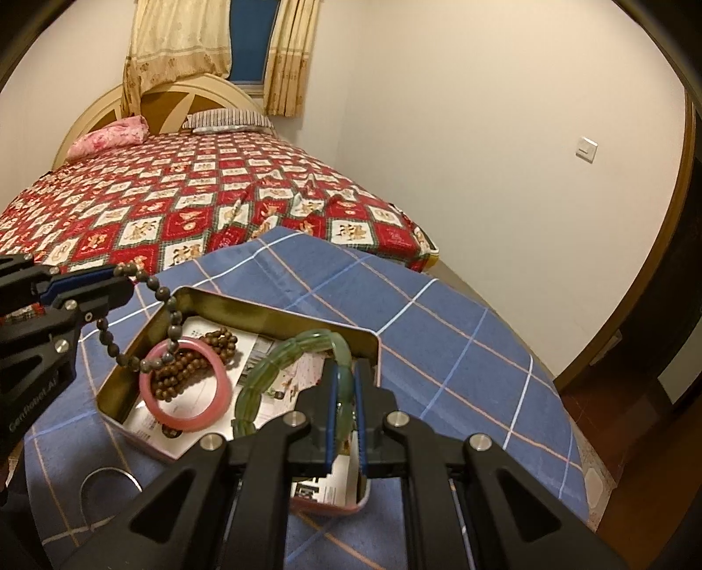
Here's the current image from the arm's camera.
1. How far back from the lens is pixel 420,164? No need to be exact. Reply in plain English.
The camera is 1.49m from pixel 420,164.
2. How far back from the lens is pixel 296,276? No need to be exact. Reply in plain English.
The camera is 0.33m from pixel 296,276.
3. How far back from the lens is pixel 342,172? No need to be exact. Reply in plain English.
The camera is 2.28m from pixel 342,172.
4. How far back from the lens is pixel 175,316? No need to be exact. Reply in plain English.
The camera is 0.14m from pixel 175,316.
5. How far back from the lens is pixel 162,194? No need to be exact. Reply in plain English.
The camera is 0.49m from pixel 162,194.
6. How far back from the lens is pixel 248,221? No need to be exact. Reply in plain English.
The camera is 0.43m from pixel 248,221.
